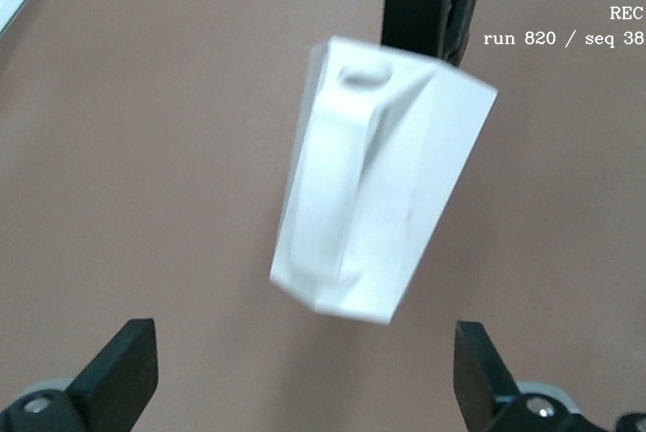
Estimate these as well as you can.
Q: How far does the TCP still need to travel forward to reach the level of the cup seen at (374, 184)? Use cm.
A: About 7.3 centimeters.
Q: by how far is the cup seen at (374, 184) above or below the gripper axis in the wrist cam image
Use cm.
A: Around 4.5 centimeters up, I think.
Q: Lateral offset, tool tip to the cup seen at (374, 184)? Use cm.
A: My estimate is 2.7 centimeters to the right.
